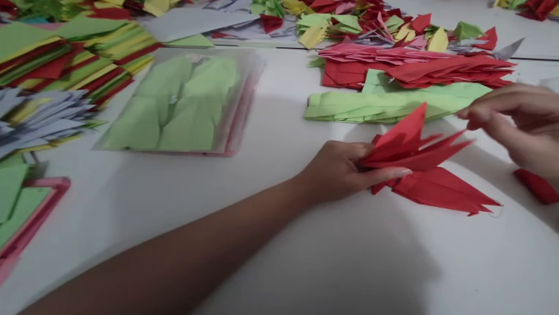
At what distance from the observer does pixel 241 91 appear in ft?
1.167

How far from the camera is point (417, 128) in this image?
204 millimetres

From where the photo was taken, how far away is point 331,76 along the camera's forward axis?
35.9 centimetres

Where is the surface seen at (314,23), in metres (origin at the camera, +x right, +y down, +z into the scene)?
(0.057, -0.324, 0.405)

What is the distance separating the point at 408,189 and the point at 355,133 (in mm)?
129

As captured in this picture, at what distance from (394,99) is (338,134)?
0.338ft

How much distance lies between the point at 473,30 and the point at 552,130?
14.82 inches

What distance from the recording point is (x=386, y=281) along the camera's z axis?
0.214 m

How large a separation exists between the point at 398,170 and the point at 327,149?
0.079 m

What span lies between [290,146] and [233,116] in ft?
0.301

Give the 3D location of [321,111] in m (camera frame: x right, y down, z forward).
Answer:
(0.057, -0.087, 0.328)

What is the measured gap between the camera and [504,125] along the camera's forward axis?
0.128 metres

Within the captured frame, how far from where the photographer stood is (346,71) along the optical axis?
346 millimetres

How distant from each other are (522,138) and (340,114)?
221 mm

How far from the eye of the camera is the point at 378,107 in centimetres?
29.2

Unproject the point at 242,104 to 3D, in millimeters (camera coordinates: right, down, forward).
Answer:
(-50, -99, 355)

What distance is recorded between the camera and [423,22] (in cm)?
37.0

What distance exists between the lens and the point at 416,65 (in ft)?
0.903
